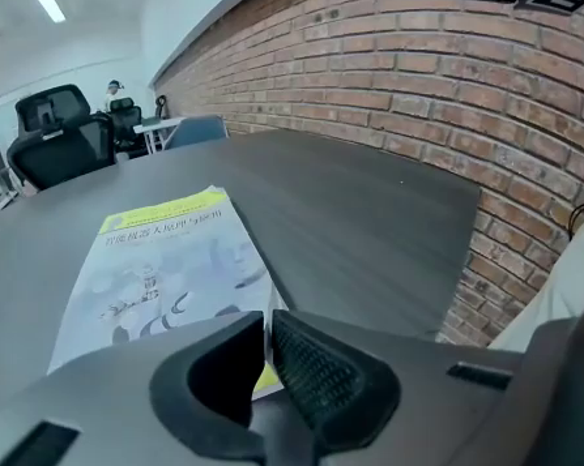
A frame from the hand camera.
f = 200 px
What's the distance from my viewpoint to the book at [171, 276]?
Looks like 16.5 cm.
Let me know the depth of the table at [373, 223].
26.8 cm or so.
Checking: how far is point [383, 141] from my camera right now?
Approximately 58.7 cm.
